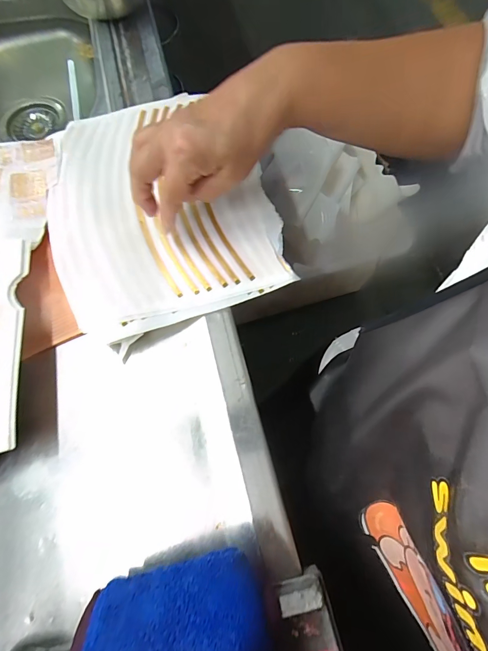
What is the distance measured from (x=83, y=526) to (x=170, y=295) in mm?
191

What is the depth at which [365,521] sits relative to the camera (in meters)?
0.266

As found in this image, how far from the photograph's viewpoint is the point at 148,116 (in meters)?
0.389

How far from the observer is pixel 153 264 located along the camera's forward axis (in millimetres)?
316

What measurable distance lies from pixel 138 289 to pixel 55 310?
0.080 m

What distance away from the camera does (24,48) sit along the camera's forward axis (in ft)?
1.931

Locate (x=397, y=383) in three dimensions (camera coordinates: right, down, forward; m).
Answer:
(0.087, 0.033, 0.194)

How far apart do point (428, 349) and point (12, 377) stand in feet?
0.932

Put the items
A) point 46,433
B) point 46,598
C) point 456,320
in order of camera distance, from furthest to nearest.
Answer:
point 46,433 > point 46,598 > point 456,320

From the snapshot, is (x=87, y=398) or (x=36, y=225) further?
(x=36, y=225)

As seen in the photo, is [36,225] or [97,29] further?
[97,29]

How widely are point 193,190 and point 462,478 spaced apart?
24.8 cm

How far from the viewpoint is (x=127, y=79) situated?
0.436 meters

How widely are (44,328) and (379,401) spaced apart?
0.925ft

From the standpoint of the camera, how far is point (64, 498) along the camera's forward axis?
10.50 inches

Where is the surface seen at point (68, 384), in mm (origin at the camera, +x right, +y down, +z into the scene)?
(-153, 51, 300)

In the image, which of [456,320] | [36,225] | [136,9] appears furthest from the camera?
[136,9]

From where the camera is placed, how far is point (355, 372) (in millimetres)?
249

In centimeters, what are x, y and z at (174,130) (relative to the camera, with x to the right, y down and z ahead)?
(-4.9, -13.9, 24.4)

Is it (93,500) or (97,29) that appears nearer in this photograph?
(93,500)

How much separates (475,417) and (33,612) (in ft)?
0.994

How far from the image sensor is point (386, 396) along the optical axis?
20.1 centimetres

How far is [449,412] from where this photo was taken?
0.541 ft
